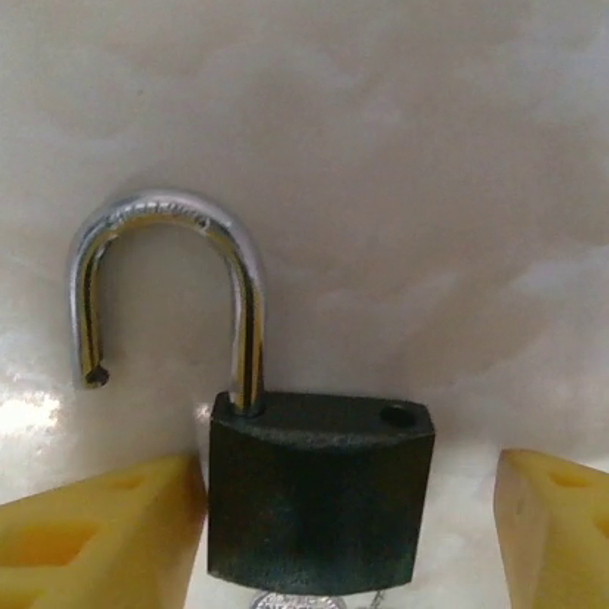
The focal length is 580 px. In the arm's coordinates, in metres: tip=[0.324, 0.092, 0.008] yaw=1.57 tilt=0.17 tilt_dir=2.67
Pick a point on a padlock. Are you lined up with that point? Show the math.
Padlock: at (319, 477)
Spot straight below the gripper: (344, 480)
Offset right in the image ≈ -0.005 m
Offset up in the image ≈ 0.010 m
Image right, in the arm's axes = (cos(yaw), sin(yaw)) = (cos(1.57), sin(1.57)) = (0.001, 1.000)
Image up, in the arm's axes = (-sin(yaw), cos(yaw)) = (-1.000, 0.001)
Move = offset right × image right + offset up × image up = -0.005 × (0.001, 1.000) + 0.010 × (-1.000, 0.001) = (-0.010, -0.005) m
New position = tip + move = (0.324, 0.092) + (-0.010, -0.005) = (0.314, 0.087) m
Length of the move = √((-0.010)² + (-0.005)²) = 0.011 m
Lined up (within 0.02 m)? 0.011 < 0.02, so yes
